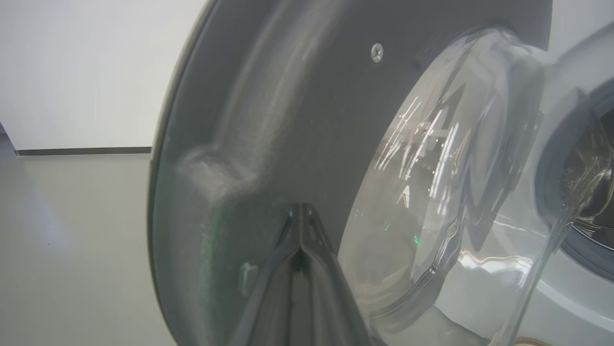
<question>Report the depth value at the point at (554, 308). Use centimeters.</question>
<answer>36.3 centimeters.</answer>
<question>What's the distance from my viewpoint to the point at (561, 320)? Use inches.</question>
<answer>14.2 inches.</answer>
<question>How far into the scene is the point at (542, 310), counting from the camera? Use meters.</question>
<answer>0.359 meters.</answer>
